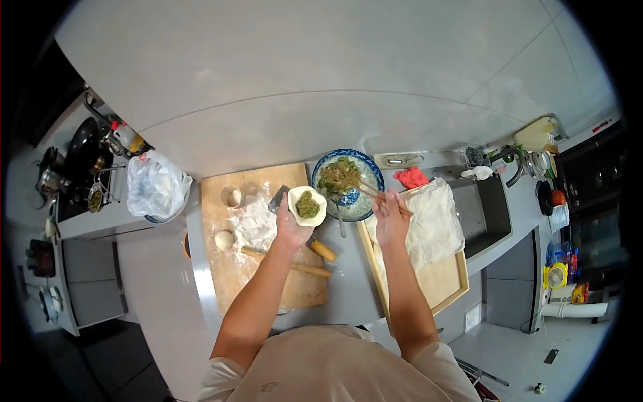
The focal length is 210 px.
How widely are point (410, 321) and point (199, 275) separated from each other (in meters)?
0.631

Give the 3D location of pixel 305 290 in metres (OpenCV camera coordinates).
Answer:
(-0.049, 0.270, 0.596)

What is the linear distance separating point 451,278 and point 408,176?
0.464m

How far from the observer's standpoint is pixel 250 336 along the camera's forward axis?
0.296 metres

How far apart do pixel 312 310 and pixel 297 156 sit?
1.652 ft

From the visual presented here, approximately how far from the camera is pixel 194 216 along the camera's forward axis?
591 mm

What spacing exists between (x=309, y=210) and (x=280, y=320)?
0.391 meters

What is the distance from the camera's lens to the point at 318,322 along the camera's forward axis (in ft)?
1.969

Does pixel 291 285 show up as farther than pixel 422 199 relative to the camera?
No

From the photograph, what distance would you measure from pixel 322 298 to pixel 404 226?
13.58 inches

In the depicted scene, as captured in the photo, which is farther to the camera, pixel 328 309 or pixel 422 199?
pixel 422 199

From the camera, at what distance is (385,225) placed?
18.49 inches

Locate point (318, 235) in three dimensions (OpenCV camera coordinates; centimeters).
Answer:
(-0.6, 10.3, 64.5)

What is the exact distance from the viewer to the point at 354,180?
64.9 centimetres

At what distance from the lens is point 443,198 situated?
2.254 feet

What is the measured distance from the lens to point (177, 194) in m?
0.500

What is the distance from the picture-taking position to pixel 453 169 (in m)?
0.810

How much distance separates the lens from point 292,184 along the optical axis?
64.8 centimetres

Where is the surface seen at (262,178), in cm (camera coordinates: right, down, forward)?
(-18.9, -7.9, 64.2)

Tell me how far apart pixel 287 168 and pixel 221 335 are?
51.3cm
